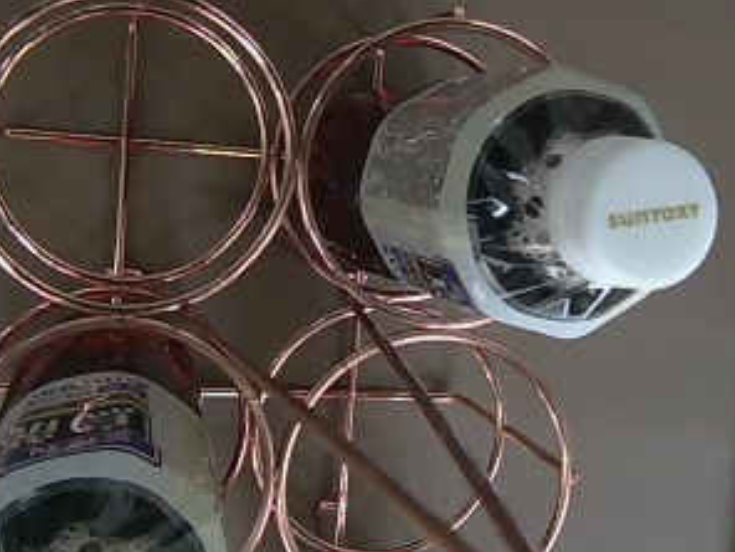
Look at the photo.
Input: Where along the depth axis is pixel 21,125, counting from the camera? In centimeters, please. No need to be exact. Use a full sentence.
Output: Along the camera's viewing axis, pixel 21,125 is 40 cm out.
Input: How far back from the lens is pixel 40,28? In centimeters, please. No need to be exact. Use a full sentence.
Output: In camera coordinates, pixel 40,28 has a depth of 40 cm.
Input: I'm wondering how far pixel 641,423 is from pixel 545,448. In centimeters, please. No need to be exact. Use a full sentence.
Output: The actual distance between pixel 545,448 and pixel 641,423 is close to 4 cm.
